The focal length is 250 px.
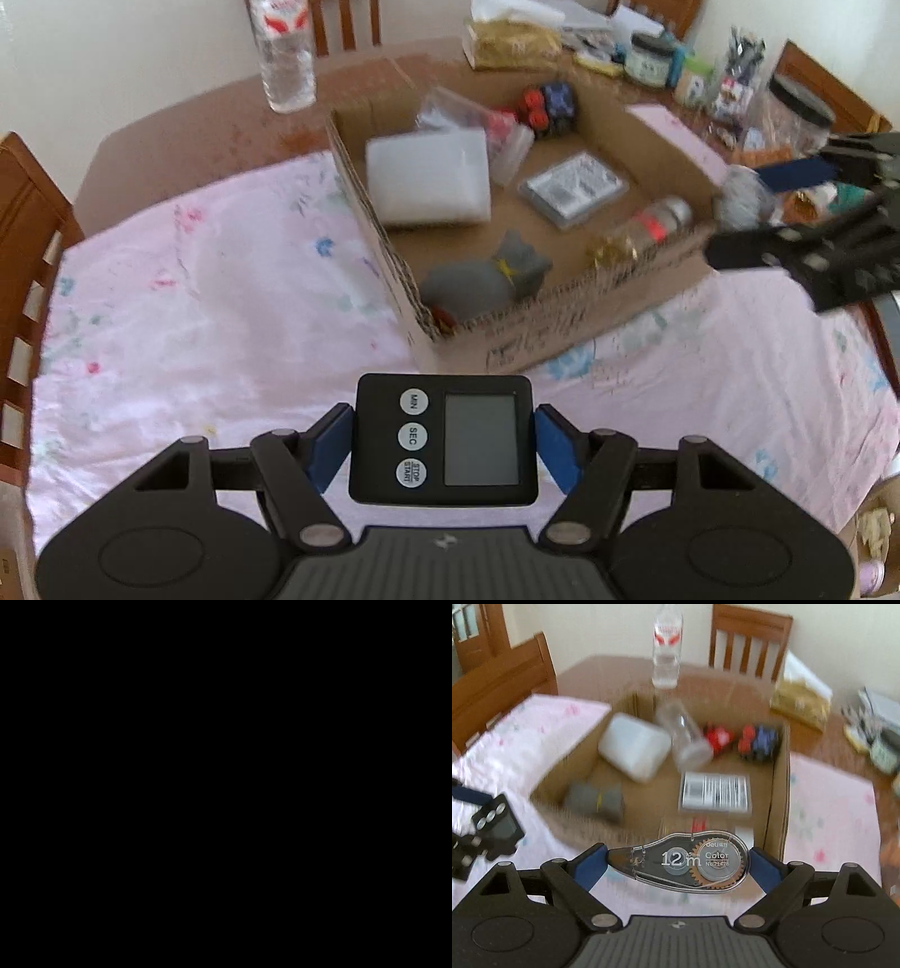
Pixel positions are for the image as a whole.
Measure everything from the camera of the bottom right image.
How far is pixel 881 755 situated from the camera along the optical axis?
0.366 meters

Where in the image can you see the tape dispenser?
(687, 862)

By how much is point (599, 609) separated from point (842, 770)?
1501mm

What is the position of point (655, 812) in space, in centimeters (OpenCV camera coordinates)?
(-2.5, 3.2, 29.6)

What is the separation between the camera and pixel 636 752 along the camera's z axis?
0.293m

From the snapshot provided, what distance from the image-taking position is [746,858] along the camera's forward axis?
0.422ft

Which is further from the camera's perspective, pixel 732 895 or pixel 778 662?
pixel 778 662

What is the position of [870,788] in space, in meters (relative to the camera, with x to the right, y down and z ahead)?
(0.352, 0.002, 0.351)

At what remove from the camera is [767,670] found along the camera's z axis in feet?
3.593

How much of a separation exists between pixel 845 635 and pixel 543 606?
1.852m

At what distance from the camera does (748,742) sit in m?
0.345

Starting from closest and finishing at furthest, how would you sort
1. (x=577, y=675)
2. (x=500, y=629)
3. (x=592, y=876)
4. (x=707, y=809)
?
(x=592, y=876) < (x=707, y=809) < (x=577, y=675) < (x=500, y=629)

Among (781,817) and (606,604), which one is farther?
(606,604)

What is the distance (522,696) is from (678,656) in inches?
17.50

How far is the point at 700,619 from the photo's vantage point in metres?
1.070

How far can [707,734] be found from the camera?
358 millimetres

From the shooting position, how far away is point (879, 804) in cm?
32.8

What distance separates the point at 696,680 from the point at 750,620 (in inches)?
27.87
